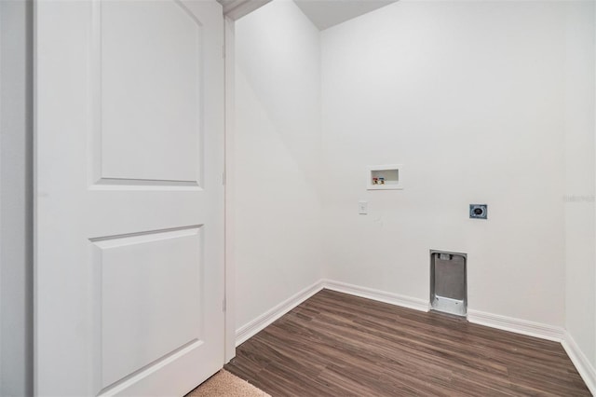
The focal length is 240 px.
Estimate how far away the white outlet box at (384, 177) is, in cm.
222.3
